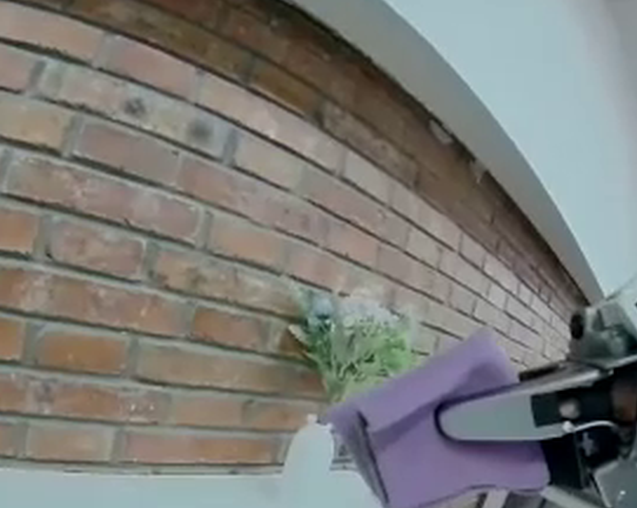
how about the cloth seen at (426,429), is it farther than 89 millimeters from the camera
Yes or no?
Yes.

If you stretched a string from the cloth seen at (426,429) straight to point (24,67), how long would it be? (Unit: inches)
Approx. 21.0 inches.

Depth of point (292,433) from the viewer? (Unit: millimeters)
Approx. 519 millimeters.

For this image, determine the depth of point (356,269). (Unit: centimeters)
Approx. 60.8 centimeters.

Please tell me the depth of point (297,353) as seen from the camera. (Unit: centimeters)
Approx. 52.8 centimeters.

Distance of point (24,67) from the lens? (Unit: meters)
Approx. 0.324 meters.

